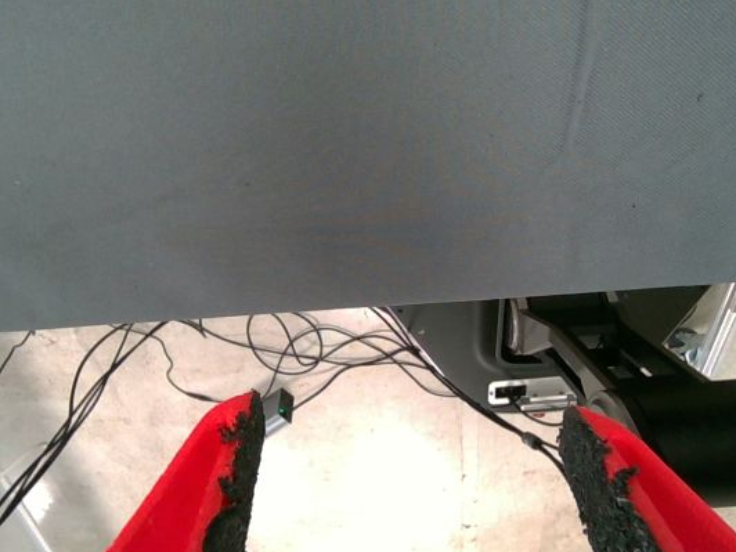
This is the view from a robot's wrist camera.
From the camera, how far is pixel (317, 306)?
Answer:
24.3 centimeters.
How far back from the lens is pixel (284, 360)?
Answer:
136.0 centimeters.
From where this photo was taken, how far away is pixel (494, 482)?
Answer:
163.9 centimeters.
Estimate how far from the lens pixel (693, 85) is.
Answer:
20.1 centimeters.
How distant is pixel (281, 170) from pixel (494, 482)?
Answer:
163.6 centimeters.
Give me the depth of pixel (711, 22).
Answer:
19.0 centimeters.
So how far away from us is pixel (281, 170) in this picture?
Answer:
21.1 centimeters.
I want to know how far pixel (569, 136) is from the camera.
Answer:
20.9 centimeters.
